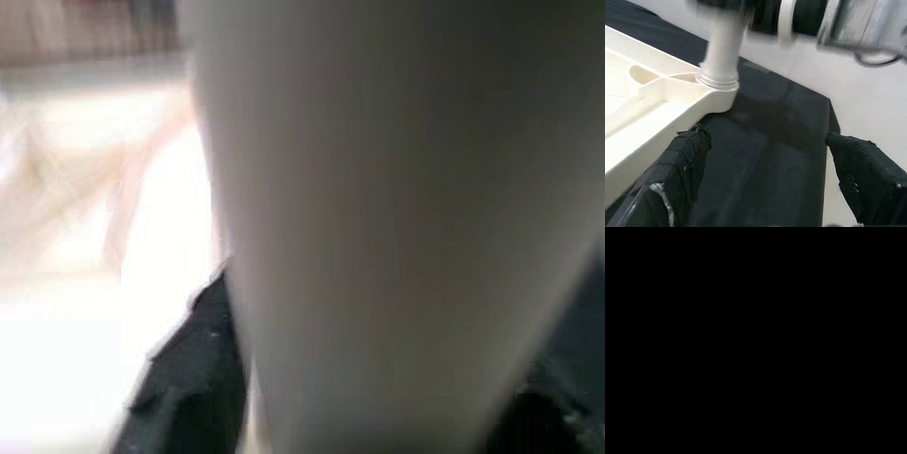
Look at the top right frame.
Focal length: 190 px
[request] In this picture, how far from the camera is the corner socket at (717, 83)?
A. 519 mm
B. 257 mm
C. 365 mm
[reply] B
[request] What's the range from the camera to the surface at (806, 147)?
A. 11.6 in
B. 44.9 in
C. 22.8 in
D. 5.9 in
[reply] A
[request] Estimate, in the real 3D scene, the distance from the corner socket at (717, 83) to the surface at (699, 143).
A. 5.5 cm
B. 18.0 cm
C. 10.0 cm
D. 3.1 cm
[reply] B
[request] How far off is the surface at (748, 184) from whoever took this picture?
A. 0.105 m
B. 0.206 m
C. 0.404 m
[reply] B
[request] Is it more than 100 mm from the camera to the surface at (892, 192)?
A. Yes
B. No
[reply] B
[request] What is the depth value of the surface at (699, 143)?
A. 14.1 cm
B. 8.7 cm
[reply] B
